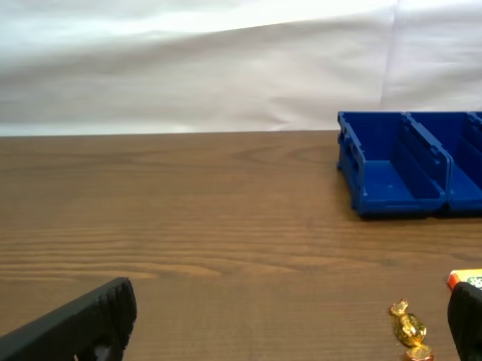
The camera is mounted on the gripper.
Should the operator aim the camera further right or left to frame the blue three-compartment tray at (480,160) in the middle?
(1) right
(2) left
1
Should a person facing the camera turn left to look at the gold-wrapped candy at (409,325)?
(1) yes
(2) no
1
